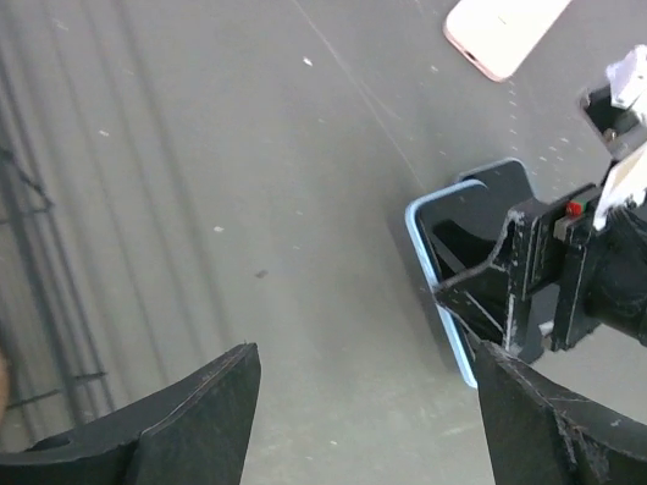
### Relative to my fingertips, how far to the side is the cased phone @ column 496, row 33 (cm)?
Right 11.7 cm.

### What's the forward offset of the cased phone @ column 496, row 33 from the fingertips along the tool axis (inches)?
15.0 in.

